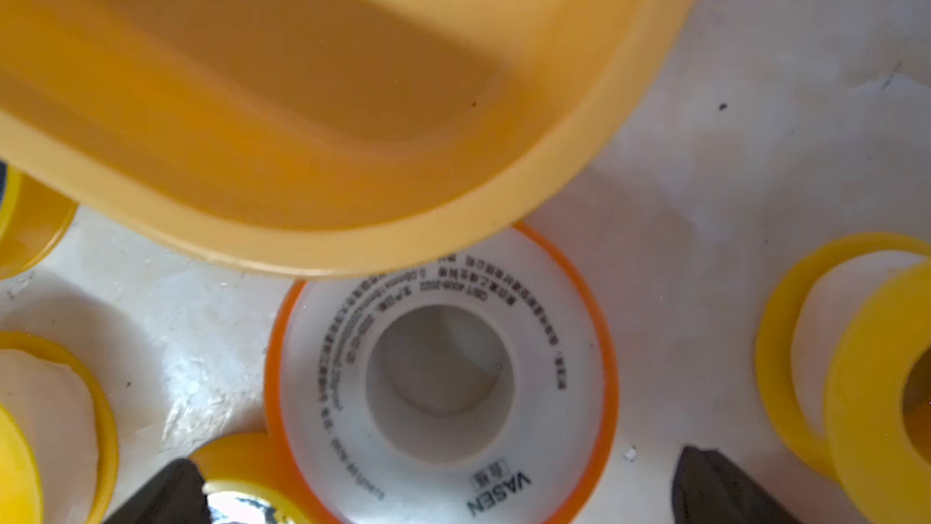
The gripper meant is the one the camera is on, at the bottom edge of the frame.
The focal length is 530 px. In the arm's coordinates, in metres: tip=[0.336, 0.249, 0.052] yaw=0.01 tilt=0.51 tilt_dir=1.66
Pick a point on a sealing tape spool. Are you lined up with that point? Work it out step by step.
Sealing tape spool: at (442, 487)
Where the gripper would land: (451, 441)
Offset right in the picture ≈ -0.002 m
Offset up in the picture ≈ -0.008 m
Picture right, in the arm's axes = (cos(yaw), sin(yaw)) = (cos(0.01), sin(0.01)) = (1.000, 0.010)
Picture up, in the arm's axes = (-sin(yaw), cos(yaw)) = (-0.010, 1.000)
Move = offset right × picture right + offset up × picture up = -0.002 × (1.000, 0.010) + (-0.008) × (-0.010, 1.000) = (-0.002, -0.008) m
Goal = tip + move = (0.336, 0.249) + (-0.002, -0.008) = (0.334, 0.241) m
Distance to move = √((-0.002)² + (-0.008)²) = 0.008 m
Lined up (within 0.02 m)? 0.008 < 0.02, so yes
